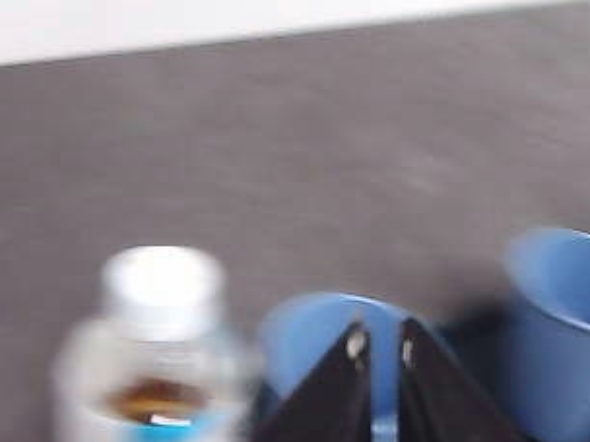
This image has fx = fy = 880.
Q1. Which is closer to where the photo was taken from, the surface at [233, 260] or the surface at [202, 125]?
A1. The surface at [233, 260] is closer.

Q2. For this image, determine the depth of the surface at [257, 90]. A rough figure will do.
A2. Roughly 82 centimeters from the viewpoint.

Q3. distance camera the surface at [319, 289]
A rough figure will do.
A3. About 62 centimeters from the camera.

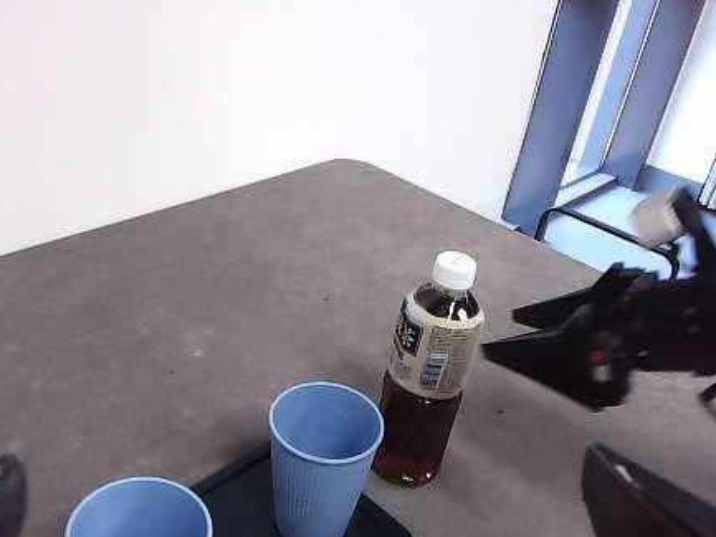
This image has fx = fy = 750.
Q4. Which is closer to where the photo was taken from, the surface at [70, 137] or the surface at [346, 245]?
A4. The surface at [70, 137] is closer.

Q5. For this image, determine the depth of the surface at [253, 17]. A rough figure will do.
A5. Roughly 99 centimeters from the viewpoint.

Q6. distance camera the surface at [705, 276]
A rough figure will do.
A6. About 46 centimeters from the camera.

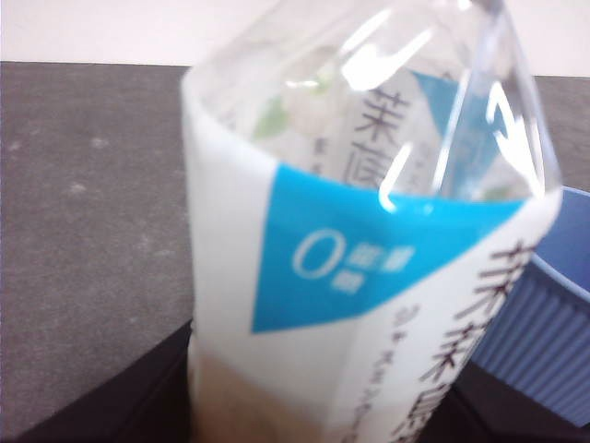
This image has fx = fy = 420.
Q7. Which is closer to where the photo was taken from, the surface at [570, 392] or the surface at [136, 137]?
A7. The surface at [570, 392] is closer.

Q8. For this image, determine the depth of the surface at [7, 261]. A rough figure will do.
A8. Roughly 25 centimeters from the viewpoint.

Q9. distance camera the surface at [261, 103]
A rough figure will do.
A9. About 20 centimeters from the camera.

